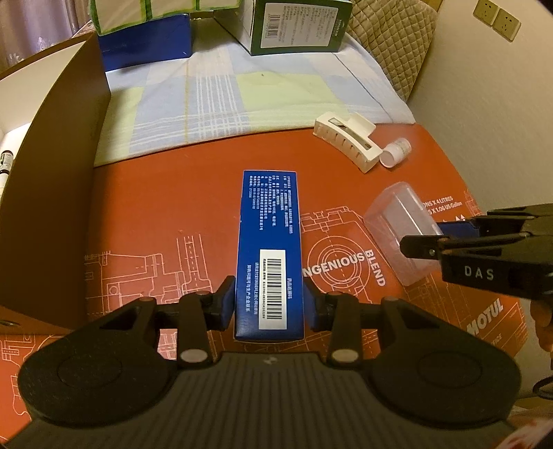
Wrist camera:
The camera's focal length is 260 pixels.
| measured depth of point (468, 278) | 0.105 m. |
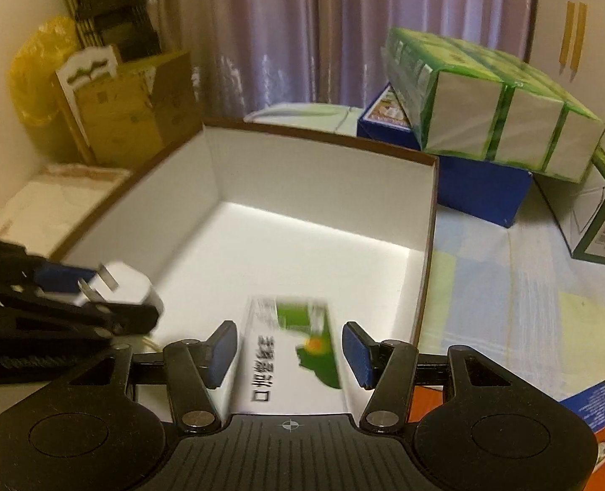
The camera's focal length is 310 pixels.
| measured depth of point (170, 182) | 0.292 m. |
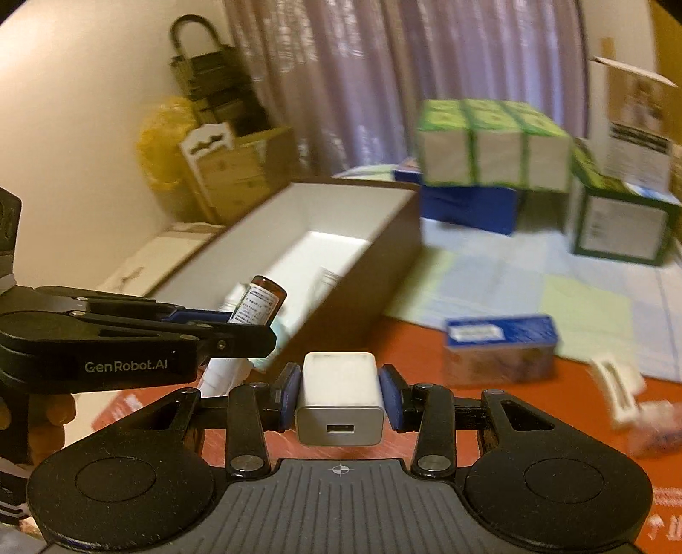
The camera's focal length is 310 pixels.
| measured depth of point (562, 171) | 0.378 m. |
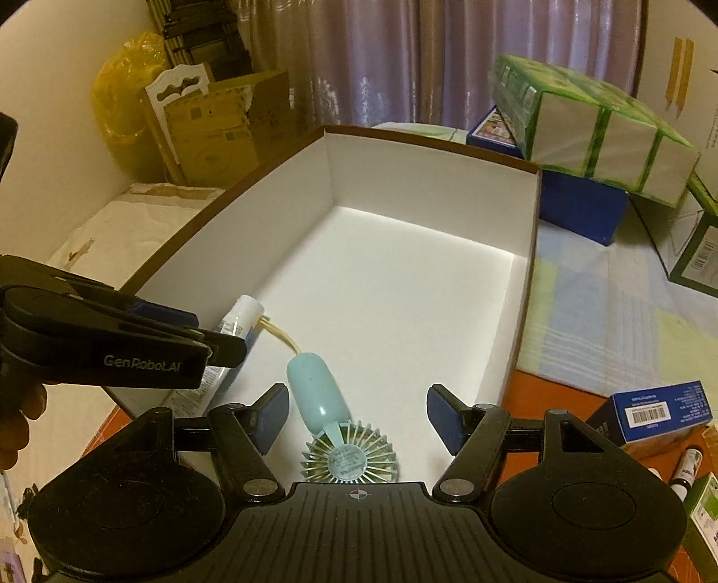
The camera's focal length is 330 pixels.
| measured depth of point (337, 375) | 0.277 m. |
